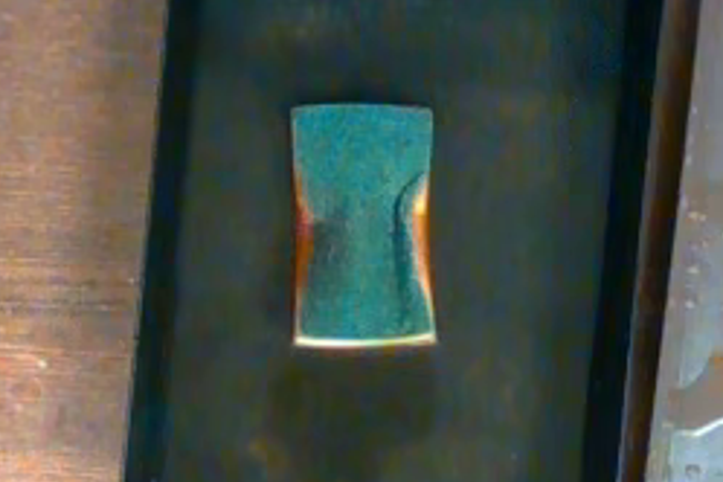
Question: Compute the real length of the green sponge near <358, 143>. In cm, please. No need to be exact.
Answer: 9 cm

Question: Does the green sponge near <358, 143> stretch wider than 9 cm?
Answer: no

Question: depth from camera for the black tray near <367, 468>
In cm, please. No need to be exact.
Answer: 40 cm

